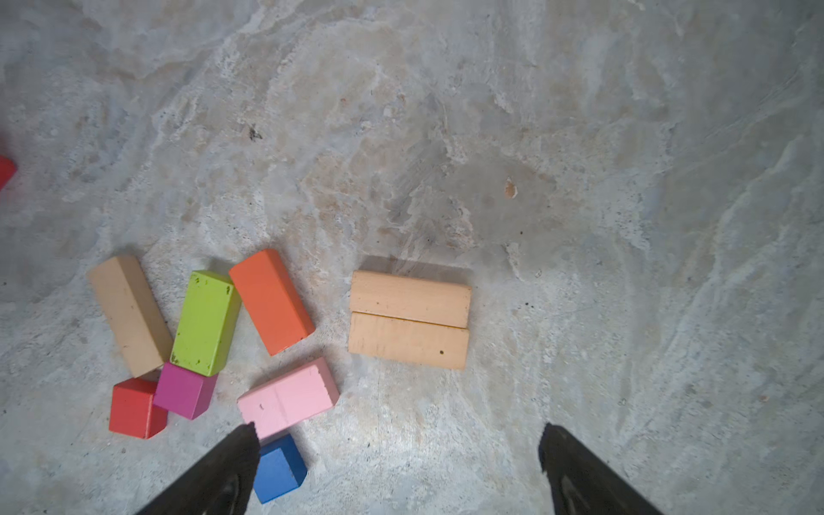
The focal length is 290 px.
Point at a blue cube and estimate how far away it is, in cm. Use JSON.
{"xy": [281, 467], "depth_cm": 19.0}
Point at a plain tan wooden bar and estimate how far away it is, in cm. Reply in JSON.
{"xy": [116, 277], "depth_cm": 19.4}
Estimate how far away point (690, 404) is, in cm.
18.6
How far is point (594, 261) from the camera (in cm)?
18.6
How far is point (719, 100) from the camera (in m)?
0.177
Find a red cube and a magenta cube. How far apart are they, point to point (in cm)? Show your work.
Red cube: pixel (138, 419), depth ≈ 19.6 cm
Magenta cube: pixel (184, 389), depth ≈ 19.3 cm
Gap in the image plane ≈ 4.0 cm
Depth gap = 19.6 − 19.3 = 0.3 cm
Distance = √(gap in the image plane² + depth gap²) = √(4.0² + 0.3²) = 4.0 cm
